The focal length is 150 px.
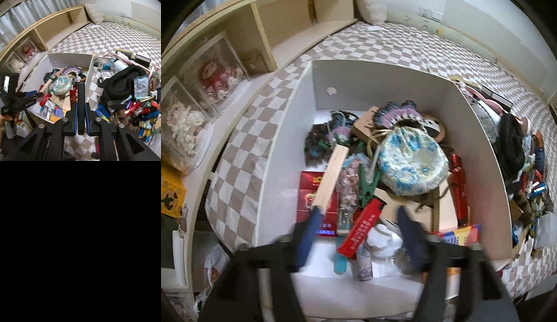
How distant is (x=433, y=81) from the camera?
0.216 m

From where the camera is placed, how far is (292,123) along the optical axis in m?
0.158

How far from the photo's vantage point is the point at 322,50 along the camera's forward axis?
1.327ft

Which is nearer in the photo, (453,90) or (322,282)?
(322,282)

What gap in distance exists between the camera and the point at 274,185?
119 millimetres

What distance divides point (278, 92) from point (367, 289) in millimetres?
431

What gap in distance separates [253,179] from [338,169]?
161mm

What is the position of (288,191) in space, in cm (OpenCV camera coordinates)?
(-7.6, 2.5, 15.4)

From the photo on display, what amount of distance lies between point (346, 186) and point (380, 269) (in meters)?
0.126

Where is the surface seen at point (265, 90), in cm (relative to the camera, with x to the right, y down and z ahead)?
(-25.1, -21.7, 31.8)

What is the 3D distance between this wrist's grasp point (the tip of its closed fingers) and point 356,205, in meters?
0.048

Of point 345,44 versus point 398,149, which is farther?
point 345,44

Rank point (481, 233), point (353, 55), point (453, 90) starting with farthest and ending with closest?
point (353, 55)
point (453, 90)
point (481, 233)

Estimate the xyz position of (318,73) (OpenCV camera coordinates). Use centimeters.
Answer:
(-6.5, -16.1, 21.1)

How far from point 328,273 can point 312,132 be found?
206 mm

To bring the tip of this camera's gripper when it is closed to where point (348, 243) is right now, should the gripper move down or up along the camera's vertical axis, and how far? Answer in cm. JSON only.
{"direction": "down", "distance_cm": 4.8}

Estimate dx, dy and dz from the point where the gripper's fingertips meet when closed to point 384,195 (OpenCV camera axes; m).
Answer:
(0.033, -0.003, 0.050)

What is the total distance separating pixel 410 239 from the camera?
0.255 ft

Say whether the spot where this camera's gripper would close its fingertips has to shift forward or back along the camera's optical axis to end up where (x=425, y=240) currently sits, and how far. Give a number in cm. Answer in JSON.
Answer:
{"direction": "back", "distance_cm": 6.1}

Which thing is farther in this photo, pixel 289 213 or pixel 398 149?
pixel 398 149

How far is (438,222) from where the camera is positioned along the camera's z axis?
164mm

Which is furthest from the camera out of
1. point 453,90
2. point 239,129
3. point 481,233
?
point 239,129

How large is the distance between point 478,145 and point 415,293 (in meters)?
0.211

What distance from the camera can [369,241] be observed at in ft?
0.527

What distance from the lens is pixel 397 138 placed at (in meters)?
0.196

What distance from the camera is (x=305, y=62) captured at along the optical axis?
1.217ft

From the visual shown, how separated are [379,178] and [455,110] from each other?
19.6 cm
